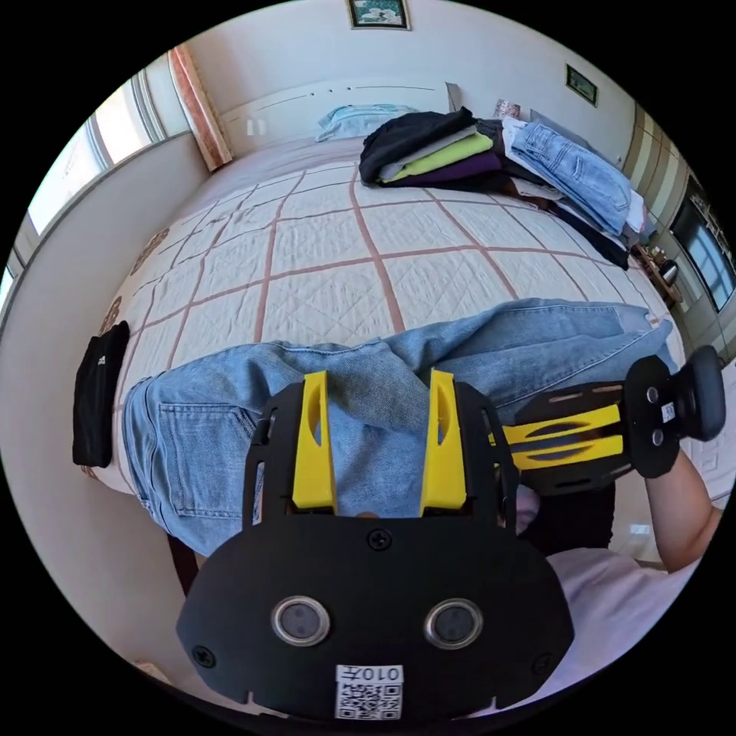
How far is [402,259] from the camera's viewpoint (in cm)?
34.9

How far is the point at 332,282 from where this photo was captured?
0.34m

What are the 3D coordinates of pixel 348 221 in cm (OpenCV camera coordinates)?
(-5.1, -35.3, 41.7)

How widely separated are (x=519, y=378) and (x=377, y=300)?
22.0 cm

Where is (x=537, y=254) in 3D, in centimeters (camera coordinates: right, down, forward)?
(37.7, -27.4, 35.4)

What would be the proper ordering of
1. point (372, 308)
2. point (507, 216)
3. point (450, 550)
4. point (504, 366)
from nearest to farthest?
1. point (450, 550)
2. point (504, 366)
3. point (372, 308)
4. point (507, 216)

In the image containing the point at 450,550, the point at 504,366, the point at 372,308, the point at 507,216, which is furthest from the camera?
the point at 507,216

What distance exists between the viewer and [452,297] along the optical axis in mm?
307

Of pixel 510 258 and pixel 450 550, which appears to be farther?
pixel 510 258

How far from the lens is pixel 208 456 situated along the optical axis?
0.688 ft

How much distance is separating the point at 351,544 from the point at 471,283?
14.93 inches

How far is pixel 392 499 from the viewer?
0.20 meters

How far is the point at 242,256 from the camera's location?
16.01 inches

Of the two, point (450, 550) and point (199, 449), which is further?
point (199, 449)

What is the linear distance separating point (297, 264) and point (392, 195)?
362 mm

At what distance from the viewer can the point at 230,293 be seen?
1.182 ft

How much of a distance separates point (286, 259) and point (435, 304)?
304mm

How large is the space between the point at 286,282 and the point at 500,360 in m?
0.35

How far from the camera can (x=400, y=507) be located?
196 millimetres

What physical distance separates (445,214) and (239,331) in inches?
20.42

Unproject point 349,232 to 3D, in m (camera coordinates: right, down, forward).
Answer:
(-0.044, -0.303, 0.397)

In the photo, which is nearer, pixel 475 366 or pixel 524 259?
pixel 475 366

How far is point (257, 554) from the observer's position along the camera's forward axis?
1.60 inches
